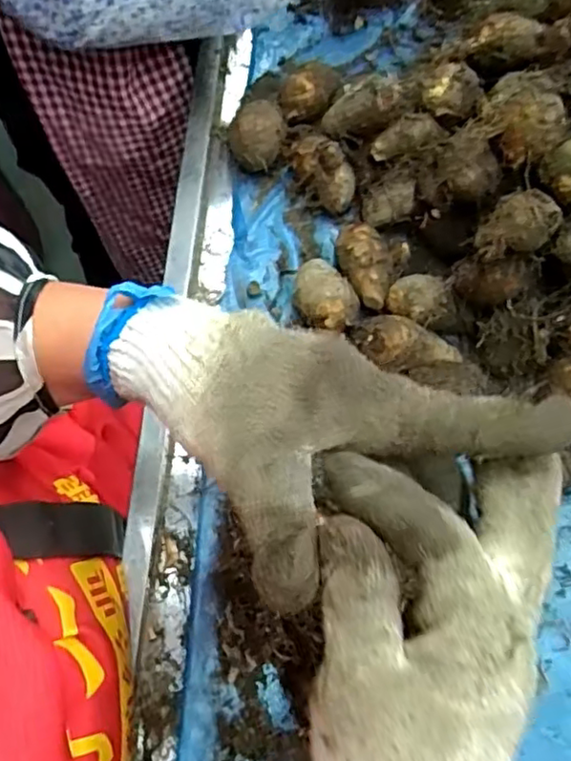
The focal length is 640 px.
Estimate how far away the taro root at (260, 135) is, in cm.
52.3
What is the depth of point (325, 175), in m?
0.495
